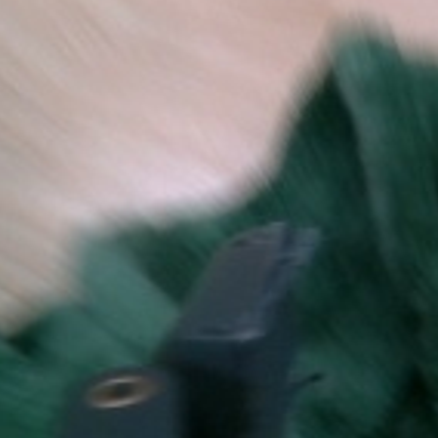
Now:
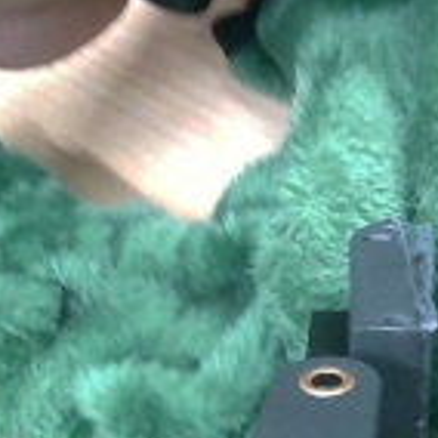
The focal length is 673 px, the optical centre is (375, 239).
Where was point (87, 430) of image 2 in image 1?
out of view
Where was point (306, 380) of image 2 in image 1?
on the gripper
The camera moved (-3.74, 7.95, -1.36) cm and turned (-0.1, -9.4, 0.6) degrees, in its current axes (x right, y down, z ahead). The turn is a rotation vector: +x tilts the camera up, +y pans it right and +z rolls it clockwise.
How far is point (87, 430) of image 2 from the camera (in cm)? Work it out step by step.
Match in image 1: out of view, so can't triangulate
Estimated depth ≈ 12.7 cm
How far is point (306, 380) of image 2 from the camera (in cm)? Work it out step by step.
Match in image 1: it moves with the camera, so can't triangulate
Estimated depth ≈ 7.1 cm
